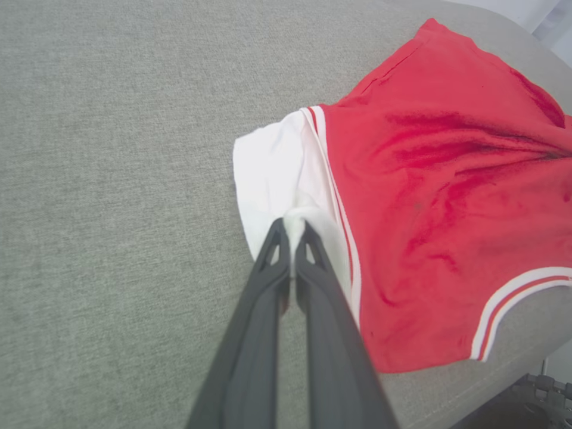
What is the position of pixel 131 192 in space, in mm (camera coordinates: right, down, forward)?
(-88, -13, 172)

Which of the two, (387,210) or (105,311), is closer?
(105,311)

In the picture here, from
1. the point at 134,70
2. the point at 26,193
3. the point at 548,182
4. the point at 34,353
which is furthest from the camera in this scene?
the point at 548,182

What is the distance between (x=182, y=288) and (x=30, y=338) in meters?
0.07

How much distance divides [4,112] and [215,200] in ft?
0.46

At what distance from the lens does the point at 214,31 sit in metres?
0.26

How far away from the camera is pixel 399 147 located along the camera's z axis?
0.22 m

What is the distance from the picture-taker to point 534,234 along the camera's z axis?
223 mm

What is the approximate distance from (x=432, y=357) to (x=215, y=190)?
168mm

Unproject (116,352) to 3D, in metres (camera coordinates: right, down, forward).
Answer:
(-0.079, 0.065, 0.142)

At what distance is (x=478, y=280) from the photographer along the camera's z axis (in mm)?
203

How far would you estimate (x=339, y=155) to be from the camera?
204 mm

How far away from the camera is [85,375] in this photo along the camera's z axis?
0.445ft

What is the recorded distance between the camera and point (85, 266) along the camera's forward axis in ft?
0.50

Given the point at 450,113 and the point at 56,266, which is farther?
the point at 450,113

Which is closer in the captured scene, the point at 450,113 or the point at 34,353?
the point at 34,353

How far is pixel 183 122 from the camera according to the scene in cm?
20.0

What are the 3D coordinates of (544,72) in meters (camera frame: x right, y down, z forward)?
(0.366, -0.201, 0.372)

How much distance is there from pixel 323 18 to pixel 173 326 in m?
0.33

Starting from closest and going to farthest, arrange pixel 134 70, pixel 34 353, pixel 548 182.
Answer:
pixel 34 353 < pixel 134 70 < pixel 548 182

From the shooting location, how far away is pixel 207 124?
0.20 m

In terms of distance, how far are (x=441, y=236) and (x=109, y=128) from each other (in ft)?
0.77

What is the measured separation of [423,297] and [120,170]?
0.666 feet
